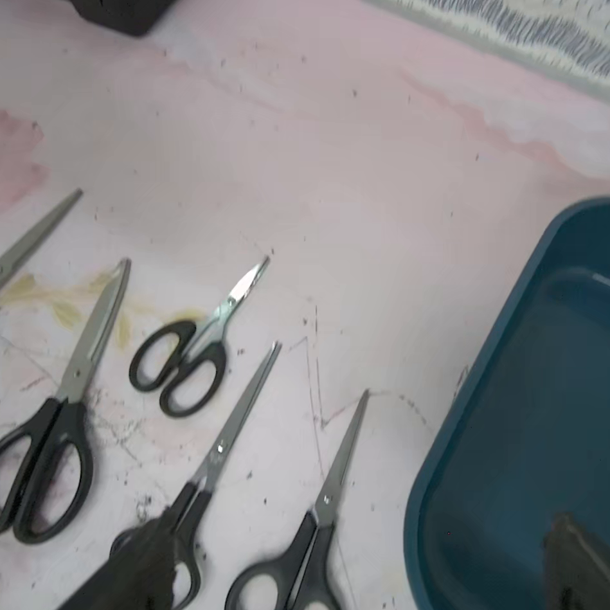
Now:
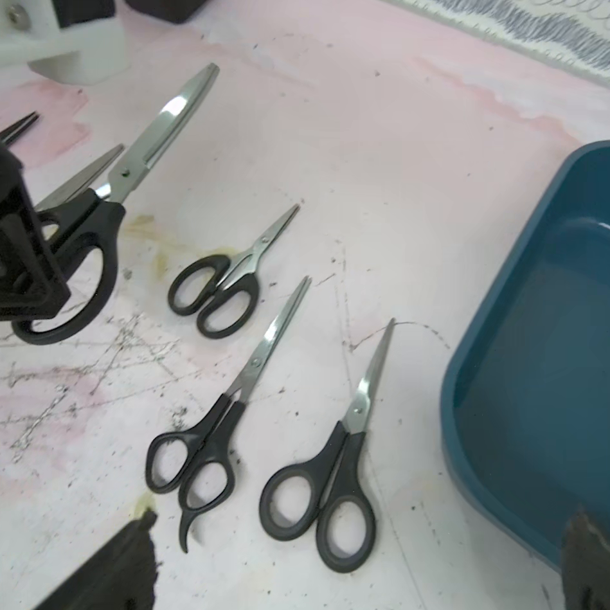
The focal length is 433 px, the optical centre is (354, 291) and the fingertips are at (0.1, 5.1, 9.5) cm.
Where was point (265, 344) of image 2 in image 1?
[231, 425]
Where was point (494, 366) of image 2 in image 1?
[469, 443]
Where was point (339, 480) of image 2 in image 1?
[307, 578]
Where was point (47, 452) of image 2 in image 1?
[9, 550]
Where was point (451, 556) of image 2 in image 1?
out of view
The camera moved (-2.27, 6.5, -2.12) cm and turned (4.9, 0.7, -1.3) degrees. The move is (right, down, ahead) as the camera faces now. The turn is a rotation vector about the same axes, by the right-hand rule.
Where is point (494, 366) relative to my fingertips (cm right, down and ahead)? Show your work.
In image 1: (469, 443)
Lens distortion: small
Without the rotation = (469, 443) rotated by (-4.9, -0.7, 1.3) degrees = (463, 488)
Shift in y = 488 - 366 = 122 px
Pixels from centre = 488 - 291 = 197 px
Depth = (focal length * move down - pixels from centre * move ahead) / shift = (433 * 6.5 - 197 * (-2.12)) / 122 = (2814.5 - (-417.64)) / 122 = 3232.14 / 122 = 26.5 cm
Right of the camera: about 8.6 cm
Down from the camera: about 4.3 cm
From the fingertips = (right, down, depth) - fingertips = (8.6, 4.3, 26.5) - (0.1, 5.1, 9.5) = (8.5, -0.8, 17.0) cm
Would the fingertips close on that exact spot? no
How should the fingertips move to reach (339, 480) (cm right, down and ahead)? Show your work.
In image 1: (307, 578)
Lens distortion: small
Without the rotation = (307, 578) rotated by (-4.9, -0.7, 1.3) degrees = (291, 634)
Shift in y = 634 - 480 = 154 px
Pixels from centre = 634 - 291 = 343 px
Depth = (focal length * move down - pixels from centre * move ahead) / shift = (433 * 6.5 - 343 * (-2.12)) / 154 = (2814.5 - (-727.16)) / 154 = 3541.66 / 154 = 23.0 cm
Right of the camera: about -0.8 cm
Down from the camera: about 9.4 cm
From the fingertips = (right, down, depth) - fingertips = (-0.8, 9.4, 23.0) - (0.1, 5.1, 9.5) = (-0.9, 4.3, 13.5) cm
Would the fingertips close on that exact spot? no
